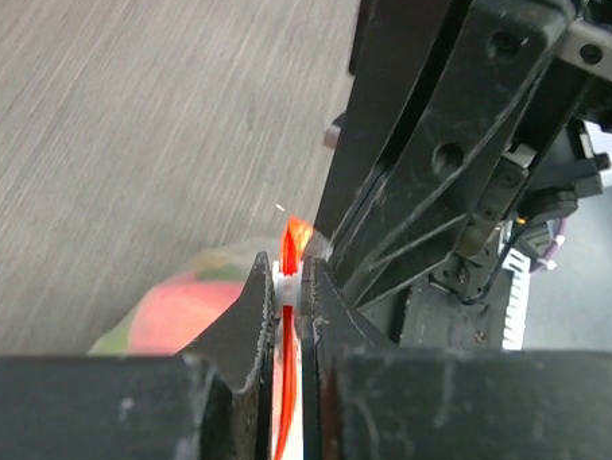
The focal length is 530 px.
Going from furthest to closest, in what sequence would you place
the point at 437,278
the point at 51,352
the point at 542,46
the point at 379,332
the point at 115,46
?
the point at 437,278
the point at 115,46
the point at 51,352
the point at 542,46
the point at 379,332

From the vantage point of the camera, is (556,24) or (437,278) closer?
(556,24)

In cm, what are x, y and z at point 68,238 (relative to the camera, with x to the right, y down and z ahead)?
(-16.7, 0.5, 37.1)

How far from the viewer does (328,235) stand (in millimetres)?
161

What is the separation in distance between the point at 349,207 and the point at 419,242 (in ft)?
0.108

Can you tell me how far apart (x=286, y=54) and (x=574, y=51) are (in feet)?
1.249

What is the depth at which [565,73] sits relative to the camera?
157 mm

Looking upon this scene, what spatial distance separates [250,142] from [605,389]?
43.1 centimetres

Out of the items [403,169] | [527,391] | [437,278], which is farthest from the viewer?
[437,278]

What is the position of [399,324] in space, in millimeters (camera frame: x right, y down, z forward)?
(81, 82, 466)

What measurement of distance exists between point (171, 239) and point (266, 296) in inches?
12.00

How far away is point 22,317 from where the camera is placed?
346 millimetres

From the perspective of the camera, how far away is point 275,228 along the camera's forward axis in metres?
0.437

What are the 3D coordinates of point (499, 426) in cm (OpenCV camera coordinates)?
(1.1, 1.2, 3.2)

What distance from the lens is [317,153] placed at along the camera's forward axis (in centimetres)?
47.5

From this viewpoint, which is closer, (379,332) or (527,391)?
(527,391)

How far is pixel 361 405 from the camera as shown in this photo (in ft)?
0.110

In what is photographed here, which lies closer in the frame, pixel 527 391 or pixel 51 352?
pixel 527 391

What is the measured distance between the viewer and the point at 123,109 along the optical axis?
1.351 ft

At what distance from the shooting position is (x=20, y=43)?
0.393 metres

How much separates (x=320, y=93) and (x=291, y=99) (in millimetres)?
31

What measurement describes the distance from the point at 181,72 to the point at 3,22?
0.137 m

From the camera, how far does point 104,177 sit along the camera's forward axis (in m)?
0.392
